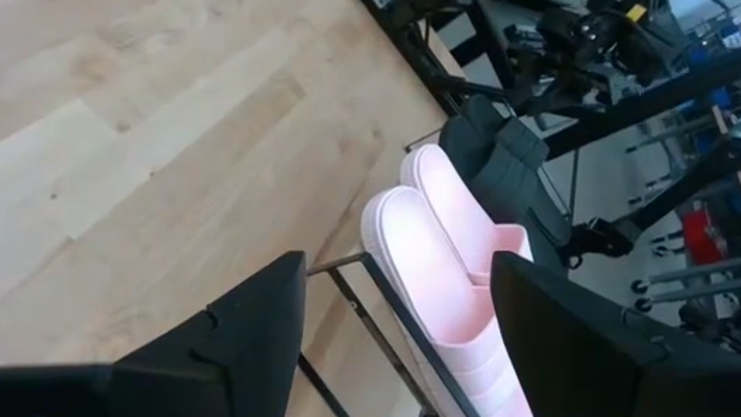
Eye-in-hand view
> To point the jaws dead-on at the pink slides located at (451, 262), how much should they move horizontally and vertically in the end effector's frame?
Right by 7.1 centimeters, then down by 14.7 centimeters.
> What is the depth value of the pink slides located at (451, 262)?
42.2 centimeters.
